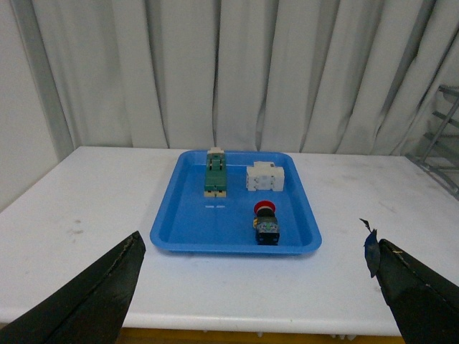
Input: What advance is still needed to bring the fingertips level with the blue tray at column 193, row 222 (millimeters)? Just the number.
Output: 325
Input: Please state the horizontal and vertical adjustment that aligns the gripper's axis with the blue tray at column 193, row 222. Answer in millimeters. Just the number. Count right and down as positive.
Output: -71, 259
